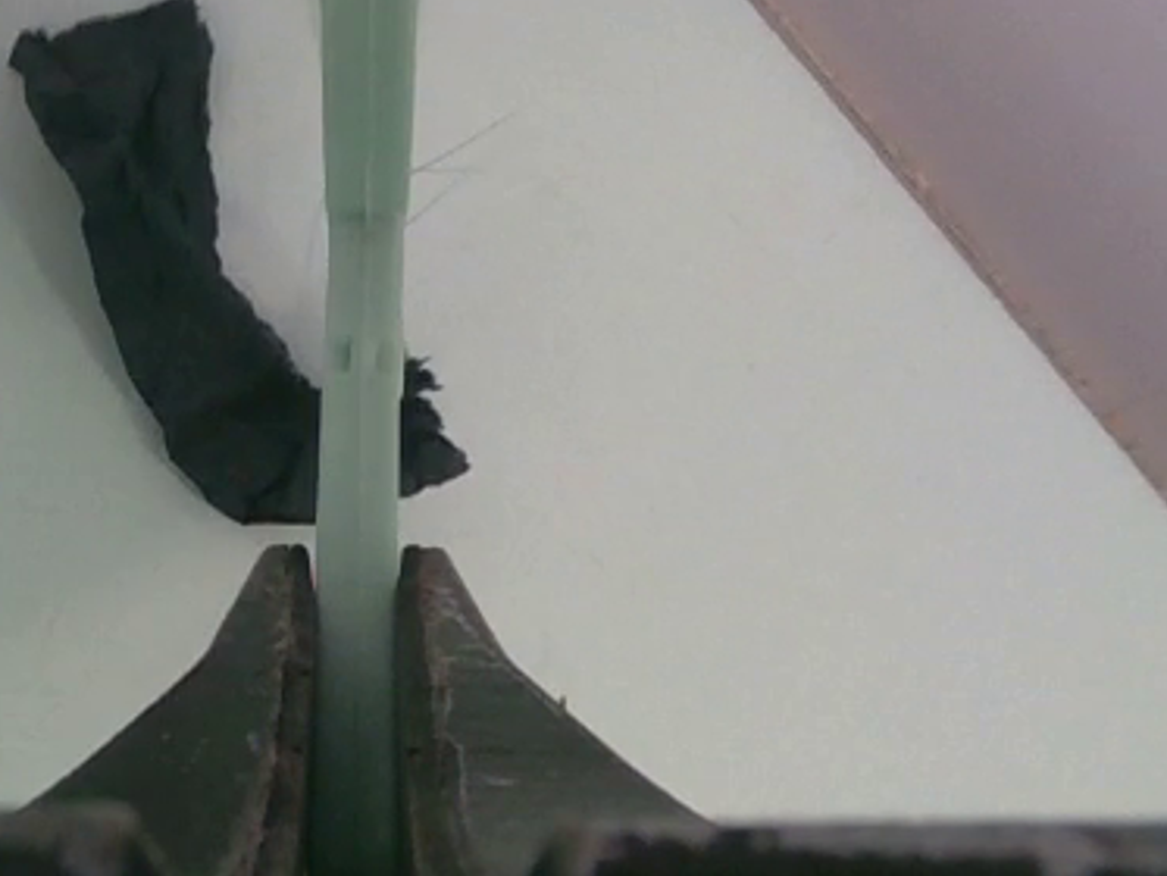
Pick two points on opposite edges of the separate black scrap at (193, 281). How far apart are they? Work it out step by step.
Physical size ≈ 12.0 cm
Edge pixels: (98, 20), (280, 520)
Size in the image = sqrt((280 - 98)^2 + (520 - 20)^2) = 532 px
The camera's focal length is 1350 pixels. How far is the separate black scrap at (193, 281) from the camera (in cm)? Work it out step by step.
Depth = focal length * physical size / size in the image = 1350 * 12.0 / 532 = 30.5 cm
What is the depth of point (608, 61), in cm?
34.0
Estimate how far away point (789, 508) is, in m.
0.316
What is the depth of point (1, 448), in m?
0.273
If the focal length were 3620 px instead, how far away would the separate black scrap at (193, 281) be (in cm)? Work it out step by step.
Depth = focal length * physical size / size in the image = 3620 * 12.0 / 532 = 81.7 cm
